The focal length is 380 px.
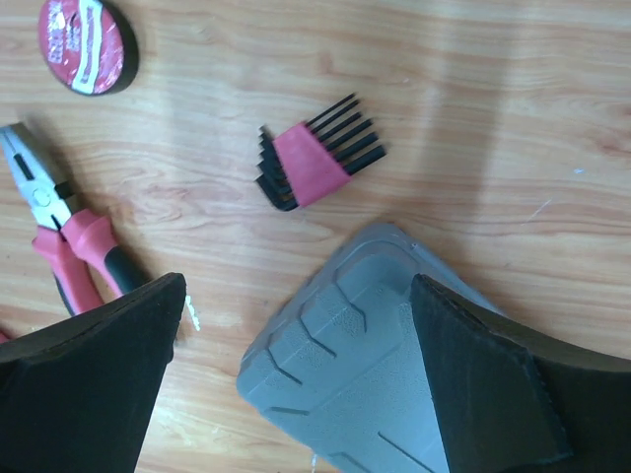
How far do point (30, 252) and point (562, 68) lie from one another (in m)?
0.31

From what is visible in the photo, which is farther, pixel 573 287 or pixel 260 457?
pixel 260 457

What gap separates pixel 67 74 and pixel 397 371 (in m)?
0.20

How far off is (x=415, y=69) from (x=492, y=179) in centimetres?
6.0

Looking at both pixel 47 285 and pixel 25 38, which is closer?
pixel 25 38

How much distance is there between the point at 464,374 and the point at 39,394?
95 mm

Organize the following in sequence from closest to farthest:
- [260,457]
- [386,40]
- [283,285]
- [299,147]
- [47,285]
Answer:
[386,40], [299,147], [283,285], [47,285], [260,457]

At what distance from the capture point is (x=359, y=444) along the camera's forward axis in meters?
0.19

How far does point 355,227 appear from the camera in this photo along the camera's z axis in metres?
0.20

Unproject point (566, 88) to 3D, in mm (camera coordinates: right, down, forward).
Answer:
(103, -59, 154)

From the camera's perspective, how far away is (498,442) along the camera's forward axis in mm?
82

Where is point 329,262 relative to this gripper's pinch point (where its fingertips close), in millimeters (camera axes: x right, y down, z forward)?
(15, -5, 43)

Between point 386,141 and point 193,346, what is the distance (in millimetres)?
180

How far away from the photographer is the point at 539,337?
87 millimetres

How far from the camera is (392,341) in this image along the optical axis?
0.16 m

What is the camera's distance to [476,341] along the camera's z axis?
0.301 feet

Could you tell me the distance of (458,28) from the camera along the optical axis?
0.498ft

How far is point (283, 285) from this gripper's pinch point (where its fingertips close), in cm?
7.1

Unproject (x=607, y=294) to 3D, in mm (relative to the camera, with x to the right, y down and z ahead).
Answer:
(145, 30, 186)

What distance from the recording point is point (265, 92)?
17.6cm

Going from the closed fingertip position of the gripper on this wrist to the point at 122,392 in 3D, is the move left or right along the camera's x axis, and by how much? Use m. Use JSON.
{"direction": "left", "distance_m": 0.045}

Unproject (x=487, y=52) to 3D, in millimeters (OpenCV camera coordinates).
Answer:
(71, -73, 153)

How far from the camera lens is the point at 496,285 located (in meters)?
0.20

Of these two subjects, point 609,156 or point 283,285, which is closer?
point 609,156

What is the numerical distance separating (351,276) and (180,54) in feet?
0.42

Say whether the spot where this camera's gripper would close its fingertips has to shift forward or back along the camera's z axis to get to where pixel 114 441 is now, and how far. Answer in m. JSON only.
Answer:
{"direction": "back", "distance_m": 0.050}

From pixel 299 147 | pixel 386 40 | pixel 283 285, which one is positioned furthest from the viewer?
pixel 283 285
